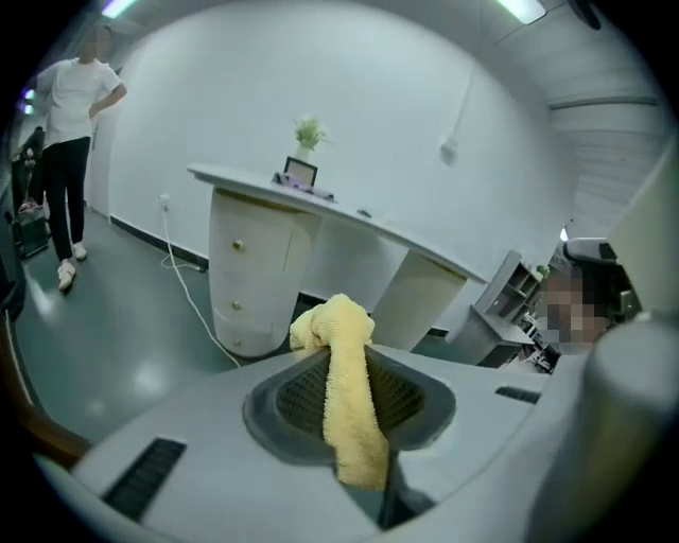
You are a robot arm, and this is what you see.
the surface at (446, 154) depth from viewpoint (inches):
28.5
Euclidean the surface at (405, 216)–the surface at (446, 154) (inches):
18.3
the surface at (405, 216) depth (inches):
35.2
camera-to-surface at (318, 251) distance (inches):
38.4
estimated depth of the surface at (431, 267) (inches):
21.4
